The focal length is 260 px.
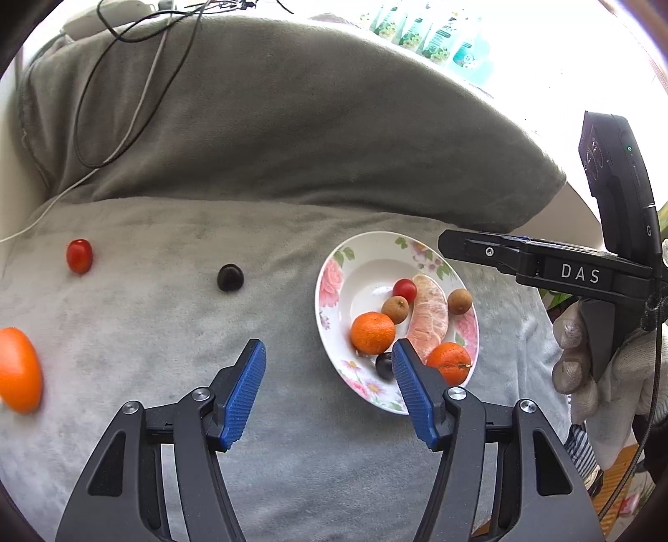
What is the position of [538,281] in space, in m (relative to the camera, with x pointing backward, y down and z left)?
(-0.086, 0.002, -0.093)

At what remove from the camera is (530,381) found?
25.9cm

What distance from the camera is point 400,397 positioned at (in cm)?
18.8

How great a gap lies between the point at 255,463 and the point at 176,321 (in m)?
0.129

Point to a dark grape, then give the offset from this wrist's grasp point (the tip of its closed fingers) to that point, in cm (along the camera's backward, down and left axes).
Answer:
(231, 277), offset (-7.1, -3.4, 8.1)

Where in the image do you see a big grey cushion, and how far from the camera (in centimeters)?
(292, 126), 21.9 centimeters

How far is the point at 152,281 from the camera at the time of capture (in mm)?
188

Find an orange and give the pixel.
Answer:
(19, 369)

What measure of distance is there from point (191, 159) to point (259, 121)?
0.083m

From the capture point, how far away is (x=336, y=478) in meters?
0.154

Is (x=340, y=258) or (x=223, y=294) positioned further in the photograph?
(x=340, y=258)

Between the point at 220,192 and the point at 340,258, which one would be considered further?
the point at 220,192

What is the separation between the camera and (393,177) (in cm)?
29.6

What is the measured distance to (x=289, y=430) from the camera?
0.169 m

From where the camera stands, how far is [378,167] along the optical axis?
28.1 centimetres

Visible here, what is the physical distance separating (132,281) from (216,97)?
184 millimetres

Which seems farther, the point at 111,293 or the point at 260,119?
the point at 260,119

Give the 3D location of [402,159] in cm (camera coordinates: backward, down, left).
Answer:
(-27.1, -13.9, -8.6)

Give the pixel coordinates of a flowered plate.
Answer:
(334, 266)

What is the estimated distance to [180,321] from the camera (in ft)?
0.602

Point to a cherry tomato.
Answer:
(79, 254)

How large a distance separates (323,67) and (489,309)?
0.349m
